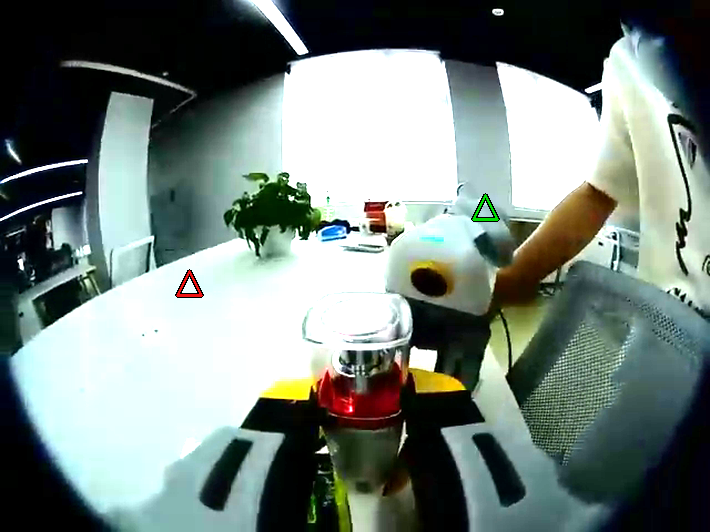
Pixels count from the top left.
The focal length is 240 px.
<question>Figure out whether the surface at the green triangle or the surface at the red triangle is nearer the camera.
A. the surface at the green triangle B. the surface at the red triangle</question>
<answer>A. the surface at the green triangle</answer>
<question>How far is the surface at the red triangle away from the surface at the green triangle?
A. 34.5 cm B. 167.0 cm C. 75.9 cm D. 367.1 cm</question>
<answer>C. 75.9 cm</answer>
